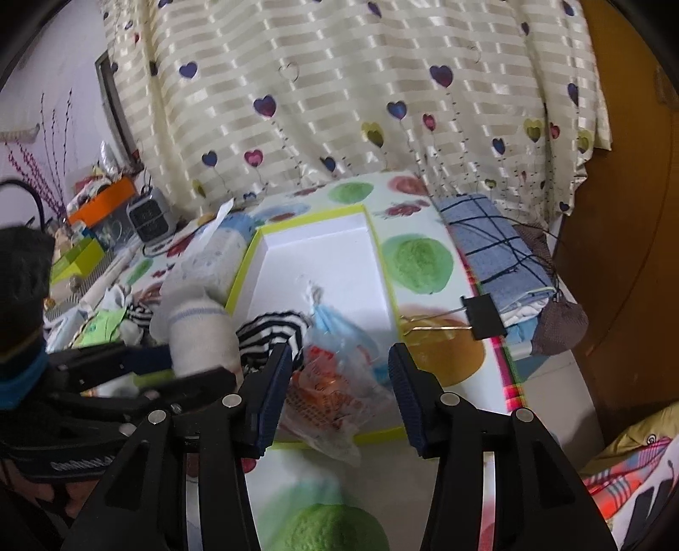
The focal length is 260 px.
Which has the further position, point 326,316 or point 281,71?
point 281,71

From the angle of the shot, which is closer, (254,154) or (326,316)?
(326,316)

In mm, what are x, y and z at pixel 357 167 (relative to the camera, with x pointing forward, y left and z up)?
(627, -51, 303)

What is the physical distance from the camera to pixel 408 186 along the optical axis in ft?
1.383

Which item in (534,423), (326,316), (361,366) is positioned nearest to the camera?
(534,423)

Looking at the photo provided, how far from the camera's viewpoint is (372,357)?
0.155 m

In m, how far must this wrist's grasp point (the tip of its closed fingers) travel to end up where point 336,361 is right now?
0.028

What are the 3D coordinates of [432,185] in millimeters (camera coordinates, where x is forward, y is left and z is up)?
(632, -253, 265)

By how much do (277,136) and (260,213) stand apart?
27.2 centimetres

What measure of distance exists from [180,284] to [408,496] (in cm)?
27.0

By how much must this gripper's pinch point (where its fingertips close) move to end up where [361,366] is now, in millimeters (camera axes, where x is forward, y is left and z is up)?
(19, -13, -12)

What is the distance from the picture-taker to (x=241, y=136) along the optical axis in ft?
1.859

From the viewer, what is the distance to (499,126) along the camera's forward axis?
1.639 feet

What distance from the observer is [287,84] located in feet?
1.550

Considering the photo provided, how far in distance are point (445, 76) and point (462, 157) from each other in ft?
0.765

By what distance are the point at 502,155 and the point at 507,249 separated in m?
0.280

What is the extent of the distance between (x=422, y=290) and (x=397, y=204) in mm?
186

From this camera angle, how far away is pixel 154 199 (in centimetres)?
48.6

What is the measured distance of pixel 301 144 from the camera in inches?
23.78

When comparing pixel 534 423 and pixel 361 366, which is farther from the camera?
pixel 361 366

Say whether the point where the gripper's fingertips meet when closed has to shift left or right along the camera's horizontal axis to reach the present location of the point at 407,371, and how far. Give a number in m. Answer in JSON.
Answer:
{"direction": "right", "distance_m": 0.026}

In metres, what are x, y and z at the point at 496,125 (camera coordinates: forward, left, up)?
(0.500, -0.418, 0.419)

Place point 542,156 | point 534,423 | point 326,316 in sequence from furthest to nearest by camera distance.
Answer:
point 542,156
point 326,316
point 534,423

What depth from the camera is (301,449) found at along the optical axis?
155mm

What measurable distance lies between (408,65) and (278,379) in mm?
671

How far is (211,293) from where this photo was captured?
0.764 ft

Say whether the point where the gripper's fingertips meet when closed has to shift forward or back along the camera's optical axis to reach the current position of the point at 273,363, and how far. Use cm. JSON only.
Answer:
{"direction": "back", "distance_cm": 2.9}
